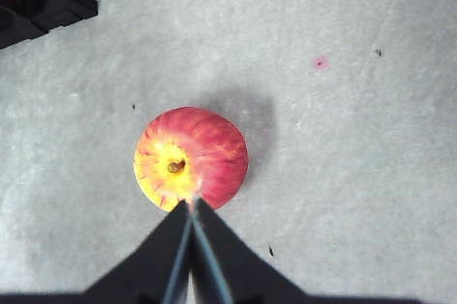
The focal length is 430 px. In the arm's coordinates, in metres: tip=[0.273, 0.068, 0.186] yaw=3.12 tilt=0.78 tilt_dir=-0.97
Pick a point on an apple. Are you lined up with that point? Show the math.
Apple: pixel (191, 156)
Going straight down, the gripper lands at: (327, 224)
Offset right in the image ~ -0.066 m
Offset up in the image ~ 0.039 m
Image right, in the arm's axes = (cos(yaw), sin(yaw)) = (cos(3.12), sin(3.12)) = (-1.000, 0.022)
Image up, in the arm's axes = (-sin(yaw), cos(yaw)) = (-0.022, -1.000)
Move = offset right * image right + offset up * image up = -0.066 * (-1.000, 0.022) + 0.039 * (-0.022, -1.000) = (0.065, -0.040) m
New position = tip + move = (0.273, 0.068) + (0.065, -0.040) = (0.338, 0.028) m
Distance to move = sqrt(0.065**2 + (-0.040)**2) = 0.076 m
Lined up (within 0.02 m)? 0.076 >= 0.02, so no
